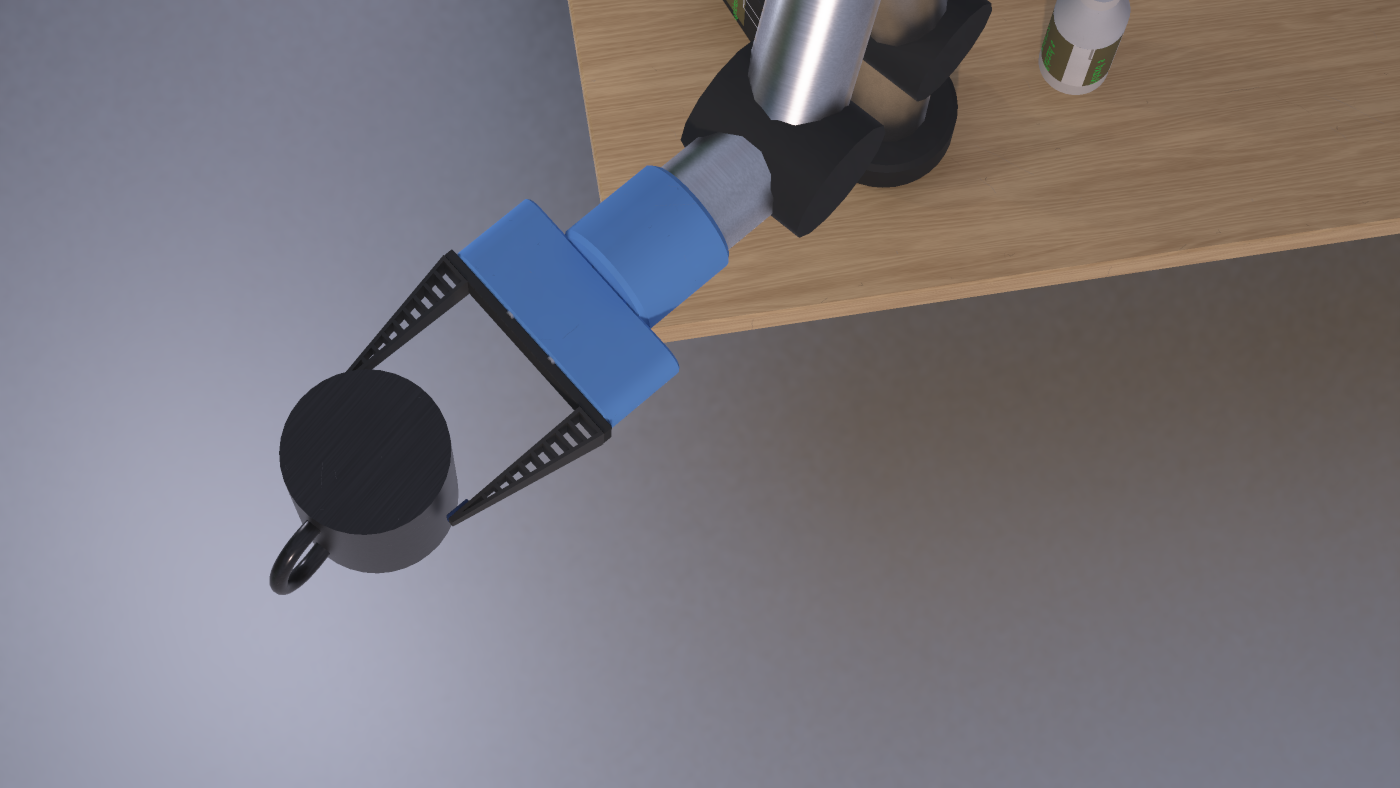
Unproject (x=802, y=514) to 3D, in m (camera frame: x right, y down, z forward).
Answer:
(0.098, 0.115, 2.501)

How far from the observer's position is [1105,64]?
72.00 inches

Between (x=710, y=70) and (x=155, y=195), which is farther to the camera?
(x=155, y=195)

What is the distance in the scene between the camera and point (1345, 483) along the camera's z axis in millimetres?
2520

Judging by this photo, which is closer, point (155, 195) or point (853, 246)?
point (853, 246)

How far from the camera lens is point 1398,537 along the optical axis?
2504mm

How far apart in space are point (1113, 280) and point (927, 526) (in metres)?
0.32

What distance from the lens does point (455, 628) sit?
8.076ft

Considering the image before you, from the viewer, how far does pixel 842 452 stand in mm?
2521

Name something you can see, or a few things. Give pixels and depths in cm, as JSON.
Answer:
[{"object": "mug", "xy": [365, 476], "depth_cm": 135.2}]

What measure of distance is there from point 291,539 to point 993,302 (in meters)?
1.32

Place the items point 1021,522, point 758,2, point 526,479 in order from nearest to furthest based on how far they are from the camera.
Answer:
point 526,479
point 758,2
point 1021,522

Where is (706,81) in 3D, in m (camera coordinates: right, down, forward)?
(0.005, -0.223, 1.865)

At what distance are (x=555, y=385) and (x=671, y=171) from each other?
134mm

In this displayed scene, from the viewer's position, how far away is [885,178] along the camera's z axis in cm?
182.2

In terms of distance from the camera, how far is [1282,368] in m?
2.55

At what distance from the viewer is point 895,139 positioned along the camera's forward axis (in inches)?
71.32

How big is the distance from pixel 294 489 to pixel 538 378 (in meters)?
1.19
